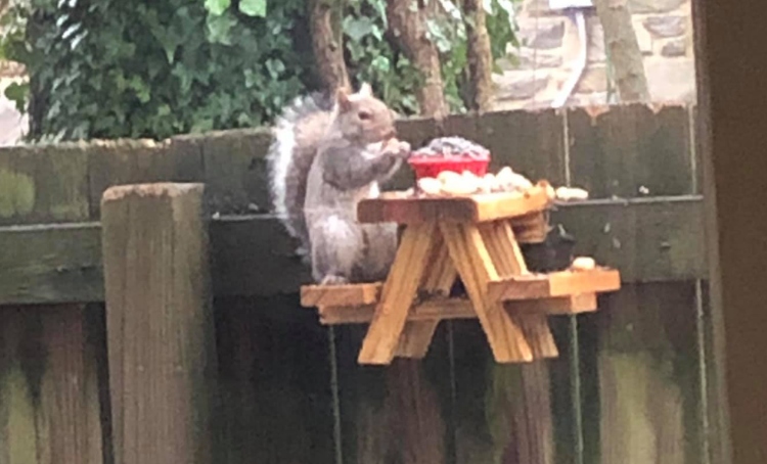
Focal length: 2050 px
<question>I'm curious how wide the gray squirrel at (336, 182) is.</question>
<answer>about 0.14 m</answer>
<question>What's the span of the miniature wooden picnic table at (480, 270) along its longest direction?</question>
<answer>about 0.32 m</answer>
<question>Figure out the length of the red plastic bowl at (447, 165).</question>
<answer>about 0.08 m</answer>
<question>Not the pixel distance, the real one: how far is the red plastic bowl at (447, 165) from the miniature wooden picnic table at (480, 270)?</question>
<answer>about 0.13 m</answer>
